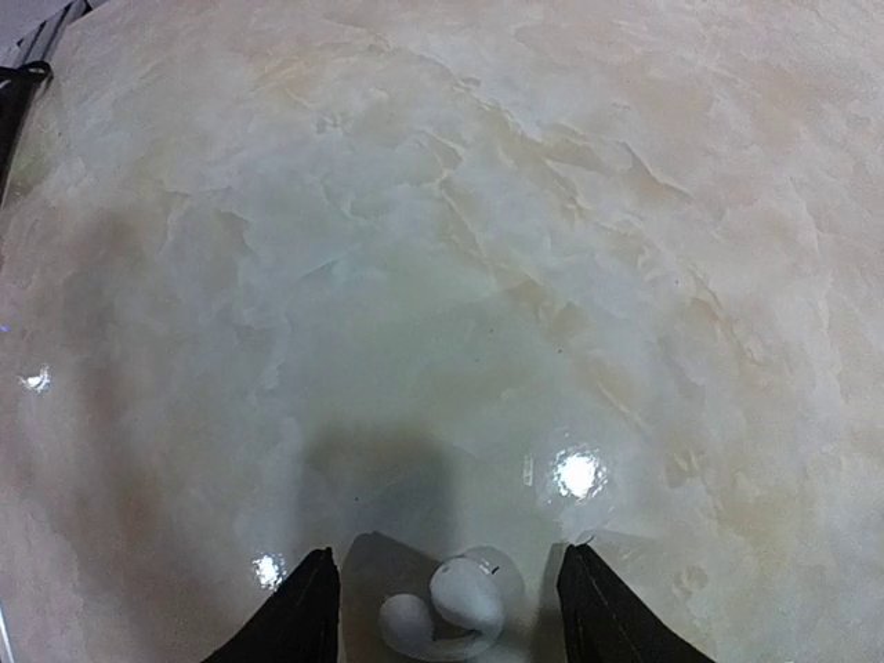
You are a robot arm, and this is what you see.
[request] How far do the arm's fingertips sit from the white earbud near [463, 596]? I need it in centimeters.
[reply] 0.8 centimeters
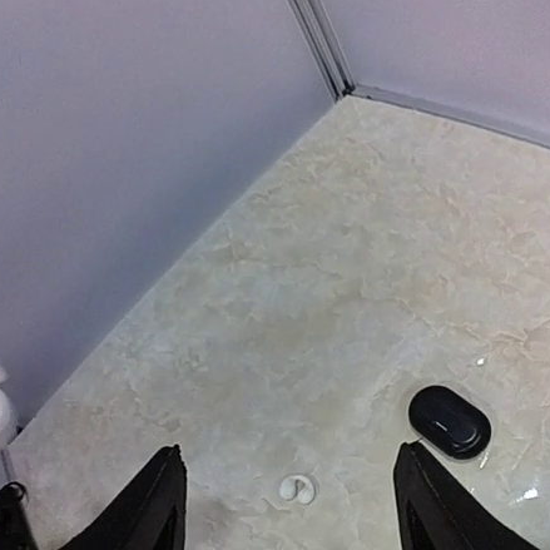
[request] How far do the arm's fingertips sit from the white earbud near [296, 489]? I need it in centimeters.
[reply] 25.2 centimeters
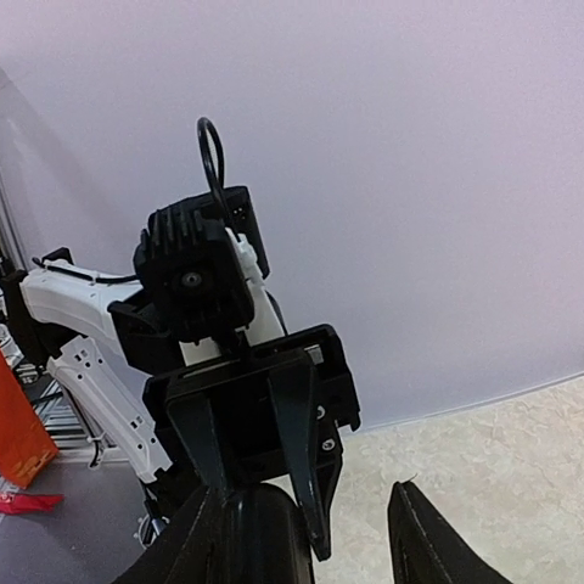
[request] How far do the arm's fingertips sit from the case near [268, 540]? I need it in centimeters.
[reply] 2.6 centimeters
